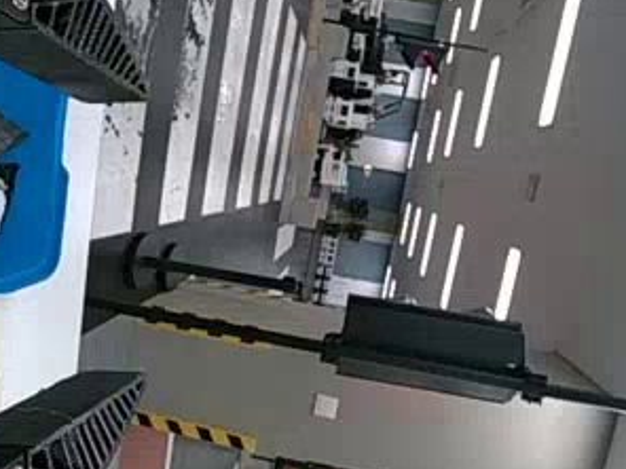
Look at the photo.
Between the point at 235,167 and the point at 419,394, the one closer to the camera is the point at 419,394.
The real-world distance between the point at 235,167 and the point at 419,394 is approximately 251 centimetres.
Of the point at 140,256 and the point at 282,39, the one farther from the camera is the point at 282,39.
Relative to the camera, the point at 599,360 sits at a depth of 263 centimetres.
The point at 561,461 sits 243 centimetres from the camera.
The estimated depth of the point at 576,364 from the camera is 288 centimetres.
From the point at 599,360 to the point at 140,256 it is 270 centimetres.
